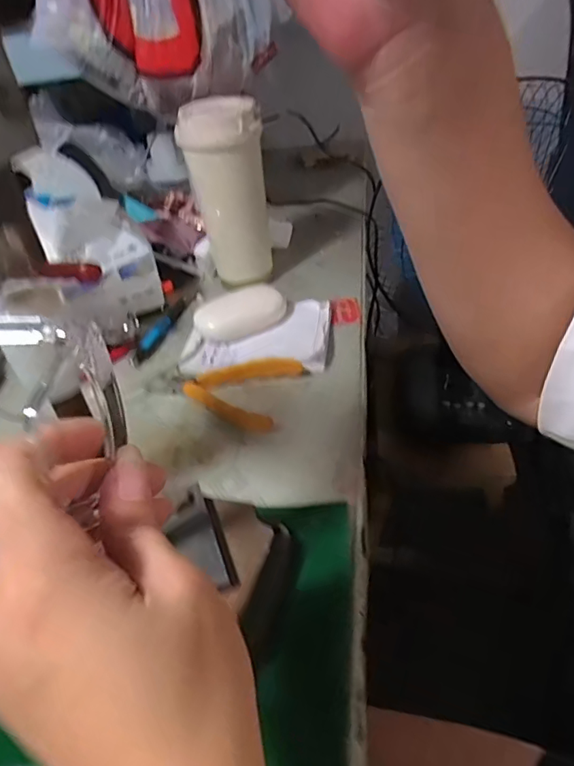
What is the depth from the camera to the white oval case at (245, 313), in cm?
54.9
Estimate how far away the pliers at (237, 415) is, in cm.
48.1
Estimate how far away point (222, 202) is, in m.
0.559
